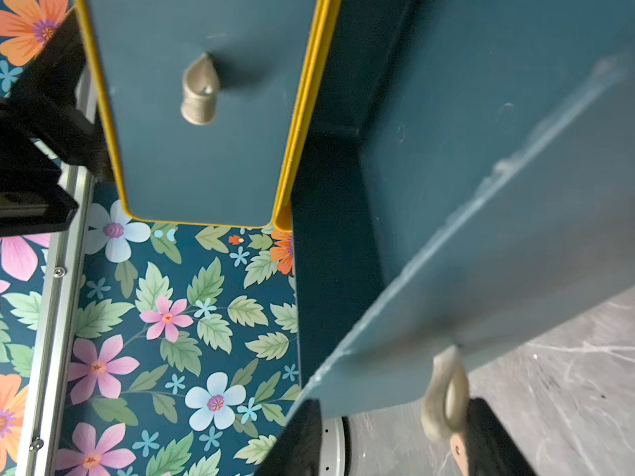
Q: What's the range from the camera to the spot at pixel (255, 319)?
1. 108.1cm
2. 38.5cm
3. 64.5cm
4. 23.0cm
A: 3
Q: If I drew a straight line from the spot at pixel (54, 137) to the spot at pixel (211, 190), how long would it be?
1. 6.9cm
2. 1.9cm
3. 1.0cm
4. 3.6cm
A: 1
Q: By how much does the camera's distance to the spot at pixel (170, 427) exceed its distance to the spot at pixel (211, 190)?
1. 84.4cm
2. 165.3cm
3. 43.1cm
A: 3
